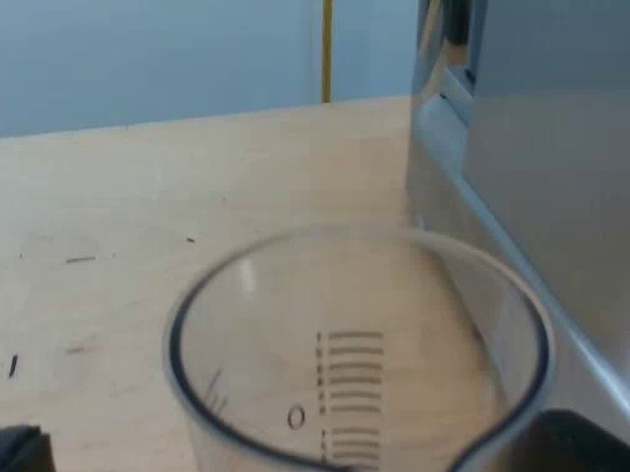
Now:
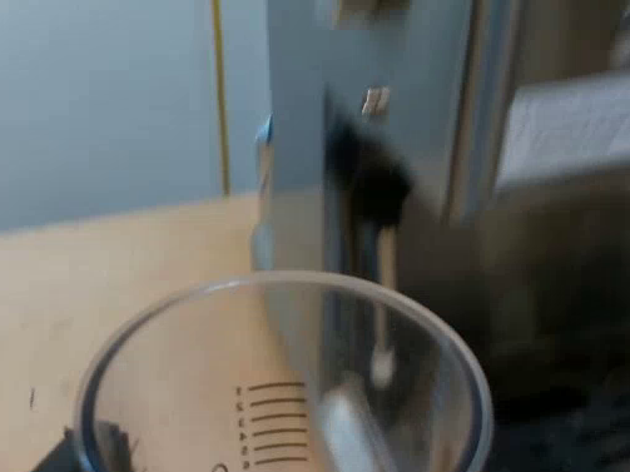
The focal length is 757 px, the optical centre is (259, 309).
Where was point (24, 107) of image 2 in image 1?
[85, 24]
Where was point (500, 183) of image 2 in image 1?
out of view
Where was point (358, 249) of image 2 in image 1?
out of view
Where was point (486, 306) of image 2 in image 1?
out of view
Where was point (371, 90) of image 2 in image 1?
out of view
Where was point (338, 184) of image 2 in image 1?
out of view
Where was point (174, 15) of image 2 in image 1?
out of view
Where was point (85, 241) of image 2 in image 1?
[140, 148]
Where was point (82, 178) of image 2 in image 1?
[151, 122]
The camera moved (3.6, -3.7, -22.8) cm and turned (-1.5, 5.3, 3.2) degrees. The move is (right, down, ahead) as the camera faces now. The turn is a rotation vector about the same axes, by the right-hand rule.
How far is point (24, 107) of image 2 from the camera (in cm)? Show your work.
Same point in image 1: (85, 24)
Lens distortion: small
Corrected for the turn = (85, 24) rotated by (1.5, -5.3, -3.2) degrees = (-10, 6)
Disparity in y = 6 - 107 = -101 px
Pixels from centre = 6 - 309 = -303 px
Depth = (focal length * move down - pixels from centre * move ahead) / disparity = (757 * (-3.7) - (-303) * (-22.8)) / (-101) = (-2800.9 - 6908.4) / (-101) = -9709.3 / (-101) = 96.1 cm
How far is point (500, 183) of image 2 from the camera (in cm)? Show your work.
Same point in image 1: out of view, so can't triangulate
Depth by eye ~ 22.4 cm
